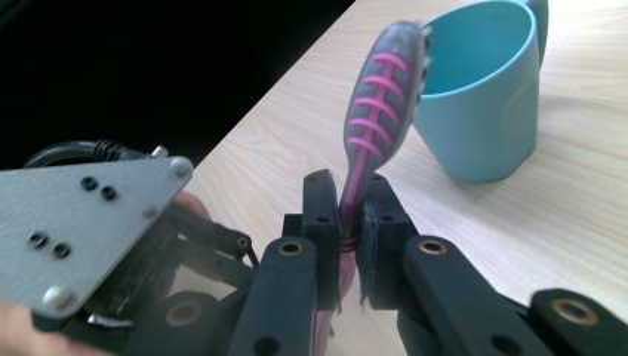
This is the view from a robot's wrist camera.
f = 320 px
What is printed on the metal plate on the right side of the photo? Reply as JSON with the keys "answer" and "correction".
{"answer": null, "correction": "The metal plate is on the left side of the photo, and no printing is visible on it."}
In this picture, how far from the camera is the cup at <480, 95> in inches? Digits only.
6.8
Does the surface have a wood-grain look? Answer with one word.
Yes
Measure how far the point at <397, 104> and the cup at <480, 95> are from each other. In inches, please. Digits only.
4.7
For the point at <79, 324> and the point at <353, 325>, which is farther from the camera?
point at <353, 325>
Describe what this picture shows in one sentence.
A black robotic gripper holds a pink and grey toothbrush above a light wood-grain surface, with a teal cup standing nearby.
